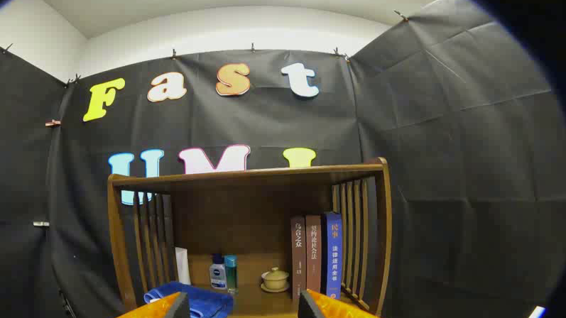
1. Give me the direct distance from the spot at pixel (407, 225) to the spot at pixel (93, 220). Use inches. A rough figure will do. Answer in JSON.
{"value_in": 61}
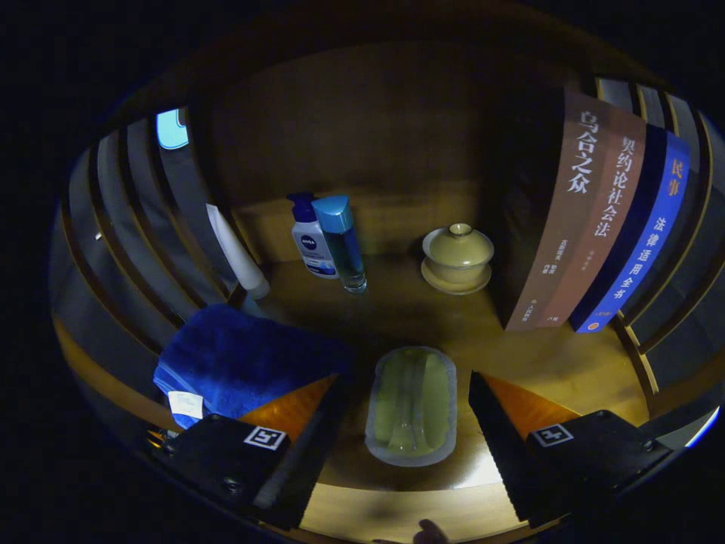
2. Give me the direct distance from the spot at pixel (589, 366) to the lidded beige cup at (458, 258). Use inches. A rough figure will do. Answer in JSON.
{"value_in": 8}
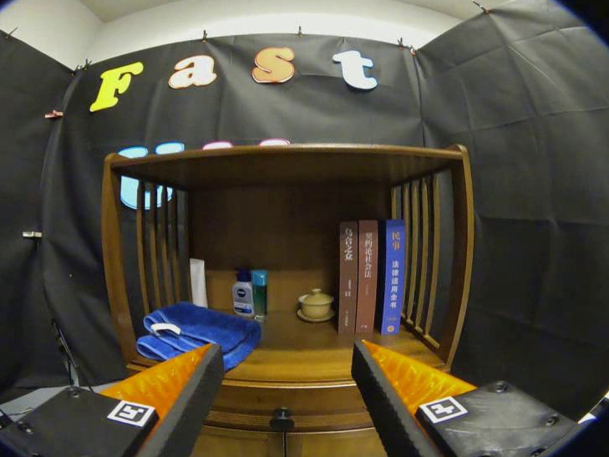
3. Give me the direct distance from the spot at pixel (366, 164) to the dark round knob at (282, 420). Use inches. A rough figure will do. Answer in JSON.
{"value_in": 19}
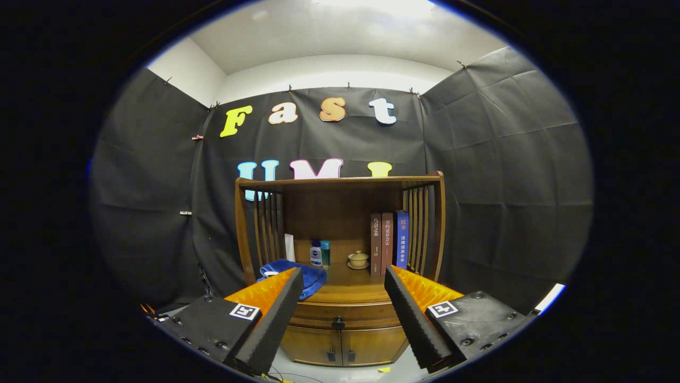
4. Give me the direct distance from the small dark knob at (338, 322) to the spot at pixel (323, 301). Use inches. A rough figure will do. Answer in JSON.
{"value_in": 3}
